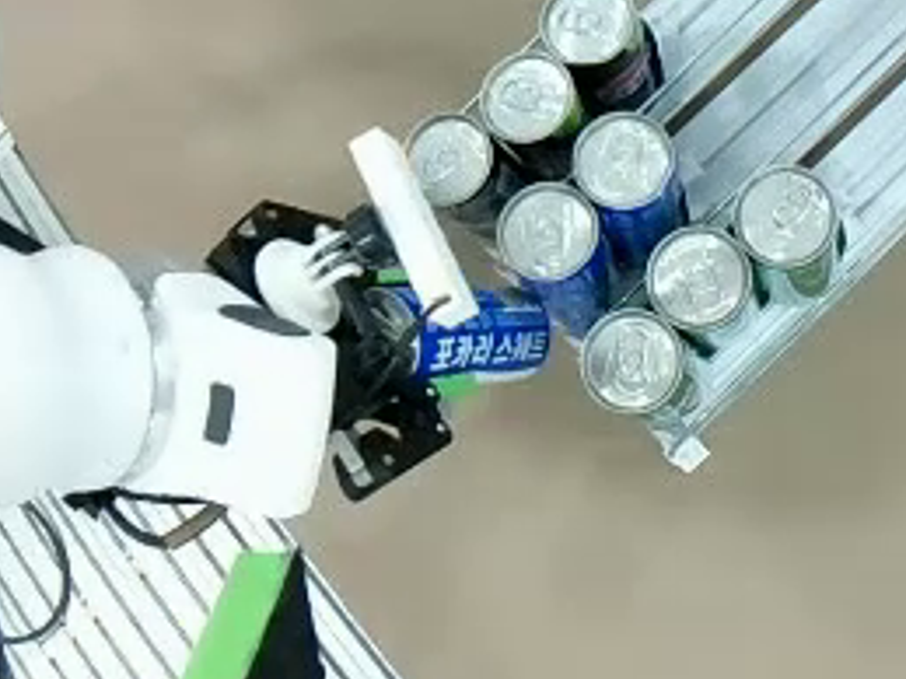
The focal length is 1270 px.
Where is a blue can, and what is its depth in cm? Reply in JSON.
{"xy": [620, 162], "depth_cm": 63.4}
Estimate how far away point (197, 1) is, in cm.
86.0
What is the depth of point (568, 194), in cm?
63.8
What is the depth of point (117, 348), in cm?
38.7
